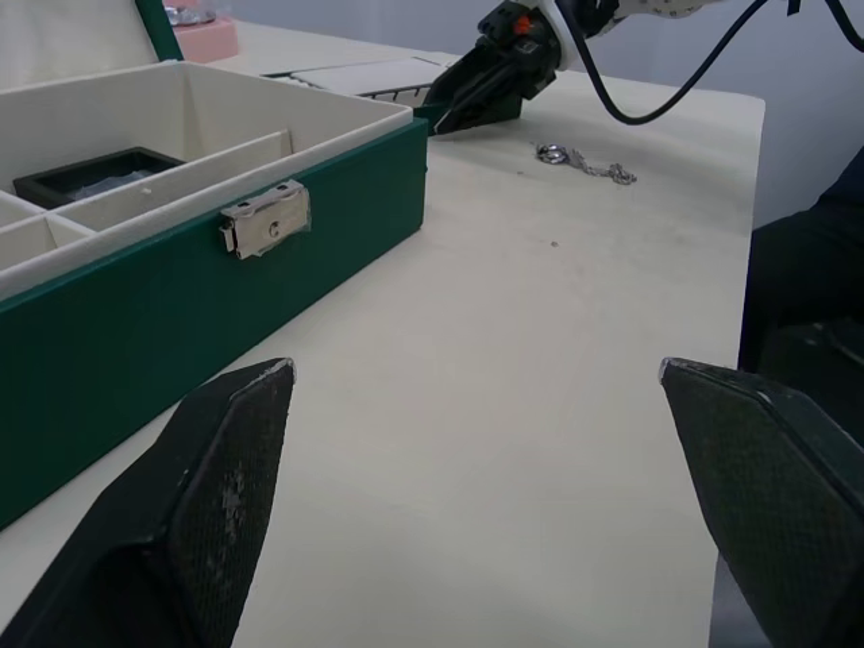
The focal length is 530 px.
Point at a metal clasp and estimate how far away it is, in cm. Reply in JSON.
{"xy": [265, 219], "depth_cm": 17.8}
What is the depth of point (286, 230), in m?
0.188
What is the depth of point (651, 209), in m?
0.321
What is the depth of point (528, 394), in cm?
18.5
